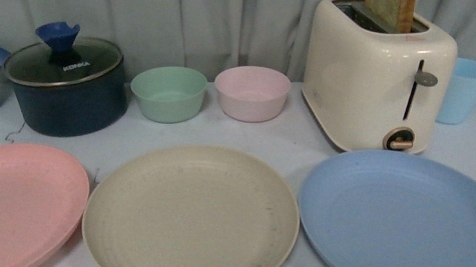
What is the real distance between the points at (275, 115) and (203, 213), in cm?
26.4
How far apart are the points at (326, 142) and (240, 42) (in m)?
0.220
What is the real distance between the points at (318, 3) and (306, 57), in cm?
8.5
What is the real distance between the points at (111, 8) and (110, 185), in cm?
30.0
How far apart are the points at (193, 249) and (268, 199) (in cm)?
10.8
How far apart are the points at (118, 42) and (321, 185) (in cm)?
38.3
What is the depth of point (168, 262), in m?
0.377
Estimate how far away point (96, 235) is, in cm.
38.8
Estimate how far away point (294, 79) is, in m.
0.688
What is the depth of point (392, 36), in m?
0.495
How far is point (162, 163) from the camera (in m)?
0.498
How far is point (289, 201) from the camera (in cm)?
41.9
